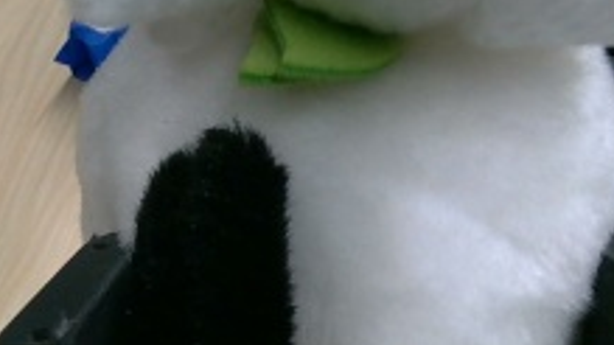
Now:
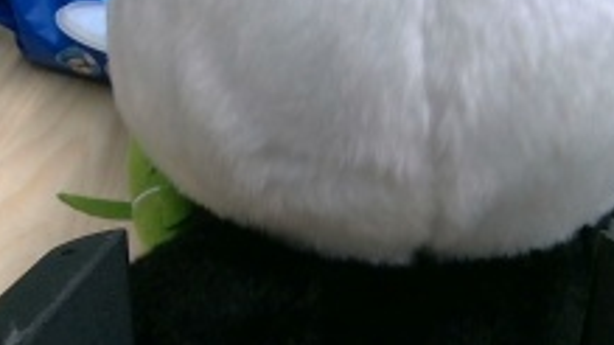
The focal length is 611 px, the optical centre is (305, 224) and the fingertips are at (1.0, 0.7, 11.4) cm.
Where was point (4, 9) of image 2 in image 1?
[87, 70]
